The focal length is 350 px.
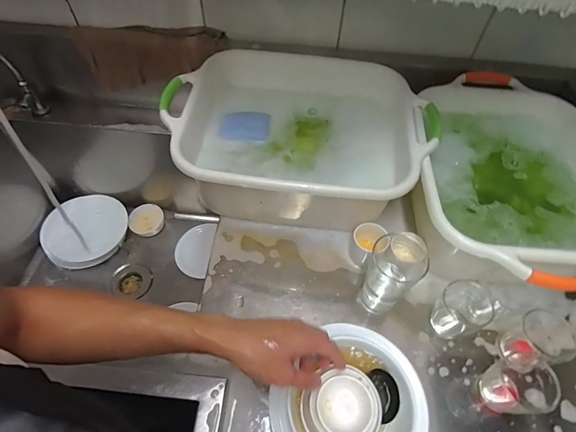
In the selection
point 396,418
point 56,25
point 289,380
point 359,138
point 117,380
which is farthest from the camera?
point 56,25

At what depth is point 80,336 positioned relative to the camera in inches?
14.09

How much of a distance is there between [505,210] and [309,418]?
469 mm

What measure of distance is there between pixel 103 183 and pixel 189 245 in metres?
0.336

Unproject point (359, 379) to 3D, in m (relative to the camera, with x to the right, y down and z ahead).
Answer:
(0.097, 0.222, 0.476)

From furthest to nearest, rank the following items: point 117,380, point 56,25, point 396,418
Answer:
point 56,25, point 117,380, point 396,418

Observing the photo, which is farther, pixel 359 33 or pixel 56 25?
pixel 56 25

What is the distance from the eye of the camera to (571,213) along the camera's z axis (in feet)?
2.010

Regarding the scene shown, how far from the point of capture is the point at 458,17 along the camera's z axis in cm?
68.7

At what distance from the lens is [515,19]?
69.6 centimetres

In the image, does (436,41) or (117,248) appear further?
(117,248)

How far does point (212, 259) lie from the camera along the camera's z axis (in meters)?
0.691

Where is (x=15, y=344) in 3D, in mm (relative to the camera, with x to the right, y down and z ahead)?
(-261, 123, 334)

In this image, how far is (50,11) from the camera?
77.9 centimetres

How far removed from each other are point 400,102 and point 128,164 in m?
0.801

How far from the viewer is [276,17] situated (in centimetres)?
76.3

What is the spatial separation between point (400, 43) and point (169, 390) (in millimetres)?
787

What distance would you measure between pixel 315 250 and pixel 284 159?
0.194 metres

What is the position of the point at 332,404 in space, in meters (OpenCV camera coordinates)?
(0.060, 0.253, 0.469)

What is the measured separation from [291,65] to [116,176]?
65.8 centimetres

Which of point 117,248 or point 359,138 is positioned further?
point 117,248

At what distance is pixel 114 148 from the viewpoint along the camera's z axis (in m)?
1.010

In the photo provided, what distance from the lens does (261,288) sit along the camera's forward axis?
0.657 meters
